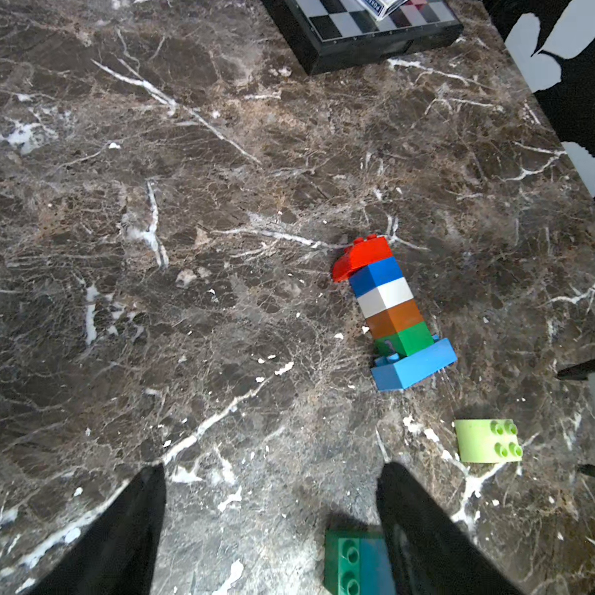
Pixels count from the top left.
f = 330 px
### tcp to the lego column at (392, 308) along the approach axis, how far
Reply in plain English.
7.0 inches forward.

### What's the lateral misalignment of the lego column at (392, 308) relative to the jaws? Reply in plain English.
It comes to 4.1 inches to the right.

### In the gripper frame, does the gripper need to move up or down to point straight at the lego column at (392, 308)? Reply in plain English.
Shift down.

